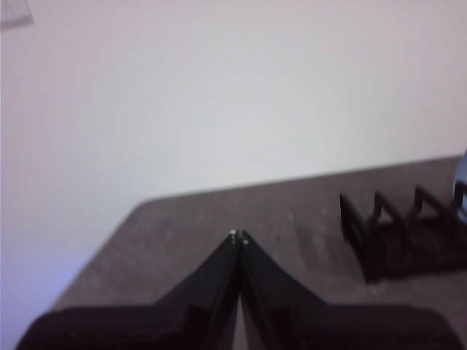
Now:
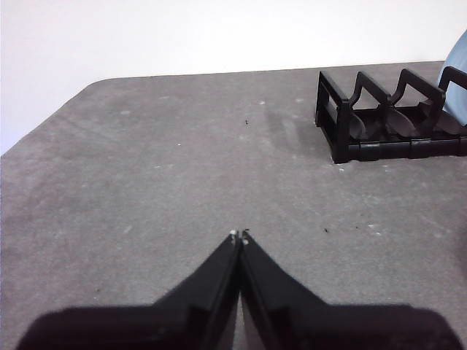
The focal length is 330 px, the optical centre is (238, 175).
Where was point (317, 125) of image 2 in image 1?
[344, 240]
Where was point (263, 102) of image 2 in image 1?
[291, 215]
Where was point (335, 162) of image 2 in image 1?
[366, 281]
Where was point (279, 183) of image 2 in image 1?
hidden
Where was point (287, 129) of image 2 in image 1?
[317, 245]
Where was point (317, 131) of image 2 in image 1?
[345, 247]
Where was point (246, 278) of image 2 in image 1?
on the gripper
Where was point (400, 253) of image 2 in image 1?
out of view
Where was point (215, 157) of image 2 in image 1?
hidden
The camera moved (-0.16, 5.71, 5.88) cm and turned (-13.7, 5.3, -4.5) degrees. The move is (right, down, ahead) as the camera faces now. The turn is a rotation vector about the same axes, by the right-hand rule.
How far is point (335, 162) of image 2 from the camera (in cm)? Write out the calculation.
In image 1: (366, 281)
Lens distortion: small
Corrected for the turn = (366, 281) rotated by (13.7, -5.3, 4.5) degrees = (322, 205)
Parallax in y = 205 - 162 = 43 px
Pixels from centre = 205 - 175 = 30 px
Depth = (focal length × move down - pixels from centre × move ahead) / parallax = (330 × 5.71 - 30 × 5.88) / 43 = (1884.3 - 176.4) / 43 = 1707.9 / 43 = 39.7 cm
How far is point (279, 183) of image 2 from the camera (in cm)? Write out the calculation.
In image 1: hidden, so can't triangulate
Estimated depth ≈ 36.6 cm
